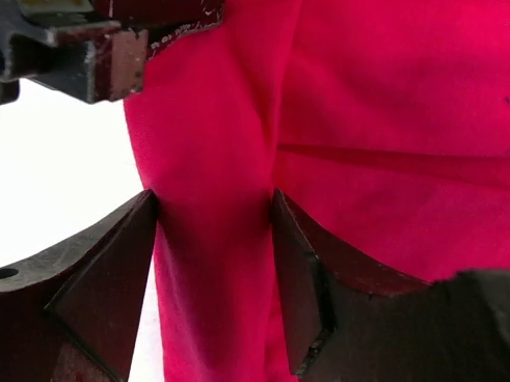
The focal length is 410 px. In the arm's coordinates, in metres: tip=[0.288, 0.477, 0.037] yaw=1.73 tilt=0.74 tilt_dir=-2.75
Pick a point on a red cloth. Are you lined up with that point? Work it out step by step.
Red cloth: at (371, 81)
Where the gripper would land if lowered vertically: (212, 203)
Gap right in the image ≈ 0.055 m
Gap up in the image ≈ 0.044 m
Image right, in the arm's axes = (cos(yaw), sin(yaw)) = (cos(1.73), sin(1.73)) = (-0.159, 0.987)
Image up, in the arm's axes = (-sin(yaw), cos(yaw)) = (-0.987, -0.159)
Move = gap right × image right + gap up × image up = 0.055 × (-0.159, 0.987) + 0.044 × (-0.987, -0.159) = (-0.052, 0.047) m
Target = tip + move = (0.288, 0.477) + (-0.052, 0.047) = (0.236, 0.524) m
Distance to move = √((-0.052)² + 0.047²) = 0.070 m
Lined up (within 0.02 m)? 0.070 ≥ 0.02, so no
